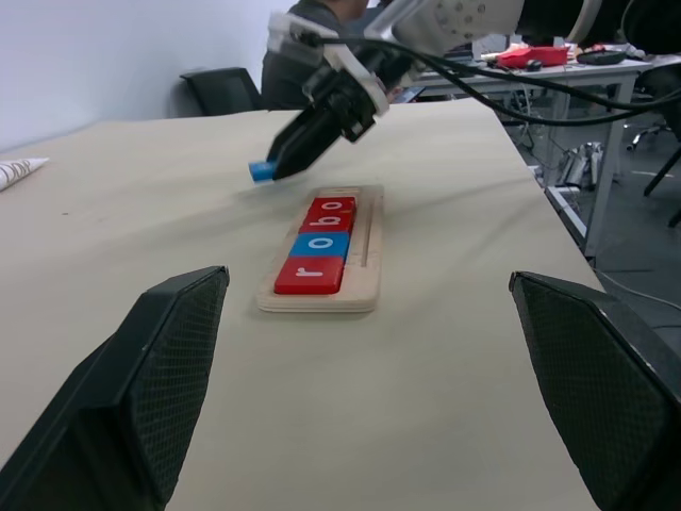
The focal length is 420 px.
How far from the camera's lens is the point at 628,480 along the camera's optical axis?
0.203ft

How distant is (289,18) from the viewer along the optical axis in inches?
11.10

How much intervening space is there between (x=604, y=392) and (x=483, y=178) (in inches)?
13.23

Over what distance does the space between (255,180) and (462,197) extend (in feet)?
0.583

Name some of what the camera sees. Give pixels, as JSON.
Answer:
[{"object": "person", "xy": [283, 83]}]

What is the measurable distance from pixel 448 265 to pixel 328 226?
83 mm

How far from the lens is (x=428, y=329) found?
0.206 meters

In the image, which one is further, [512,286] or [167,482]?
[512,286]

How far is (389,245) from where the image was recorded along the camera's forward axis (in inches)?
11.24

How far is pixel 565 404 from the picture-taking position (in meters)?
0.078

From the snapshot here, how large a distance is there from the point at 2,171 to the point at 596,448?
2.040ft

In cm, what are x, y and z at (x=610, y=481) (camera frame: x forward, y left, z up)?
(6.6, -4.3, -3.6)

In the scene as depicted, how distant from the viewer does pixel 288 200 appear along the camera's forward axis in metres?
0.370

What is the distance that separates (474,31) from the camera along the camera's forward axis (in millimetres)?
312

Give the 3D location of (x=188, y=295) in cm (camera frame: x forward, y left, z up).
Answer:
(7.8, 2.8, -0.7)

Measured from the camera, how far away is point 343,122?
32.7 centimetres

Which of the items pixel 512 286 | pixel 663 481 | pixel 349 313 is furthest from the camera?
pixel 349 313

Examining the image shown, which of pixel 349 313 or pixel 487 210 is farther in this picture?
pixel 487 210
